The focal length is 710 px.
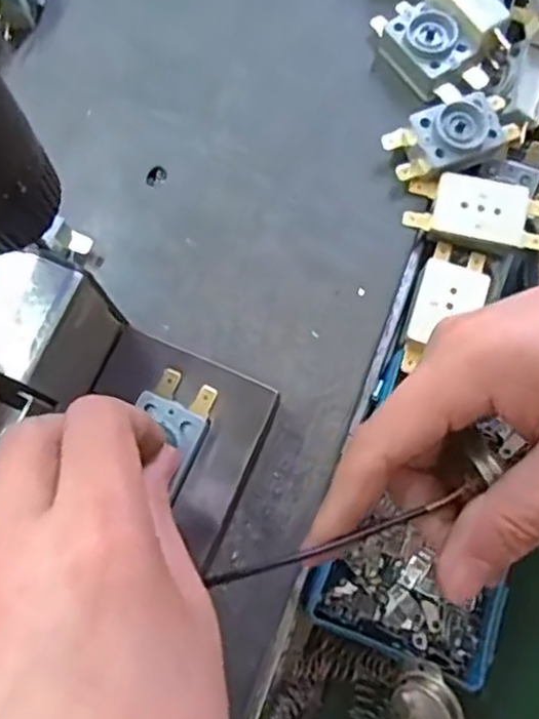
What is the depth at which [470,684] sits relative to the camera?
281 mm

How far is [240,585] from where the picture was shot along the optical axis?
0.286 metres

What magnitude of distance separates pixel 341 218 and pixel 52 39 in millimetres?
169

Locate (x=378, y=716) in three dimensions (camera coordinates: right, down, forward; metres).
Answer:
(0.042, 0.139, 0.296)

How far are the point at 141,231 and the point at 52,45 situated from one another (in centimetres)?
11.0

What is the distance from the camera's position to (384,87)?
32.8cm

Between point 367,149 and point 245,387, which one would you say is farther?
point 367,149

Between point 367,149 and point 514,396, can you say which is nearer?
point 514,396

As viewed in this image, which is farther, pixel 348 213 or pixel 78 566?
pixel 348 213

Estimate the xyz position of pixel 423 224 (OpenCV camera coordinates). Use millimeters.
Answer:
(67, -60, 309)

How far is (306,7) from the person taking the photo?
1.109 feet

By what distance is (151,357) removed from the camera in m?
0.278

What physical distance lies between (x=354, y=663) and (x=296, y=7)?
297 mm

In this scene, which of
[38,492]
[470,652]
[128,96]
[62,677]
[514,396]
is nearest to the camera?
[62,677]

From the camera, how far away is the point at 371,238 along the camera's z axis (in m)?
0.311

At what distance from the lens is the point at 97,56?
1.096 feet

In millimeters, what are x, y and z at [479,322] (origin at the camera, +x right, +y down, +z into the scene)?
(63, -11, 216)

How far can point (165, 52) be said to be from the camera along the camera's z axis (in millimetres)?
335

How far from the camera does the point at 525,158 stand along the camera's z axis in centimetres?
32.7

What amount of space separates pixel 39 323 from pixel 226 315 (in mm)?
98

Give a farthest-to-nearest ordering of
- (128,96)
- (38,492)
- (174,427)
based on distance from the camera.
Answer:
(128,96), (174,427), (38,492)
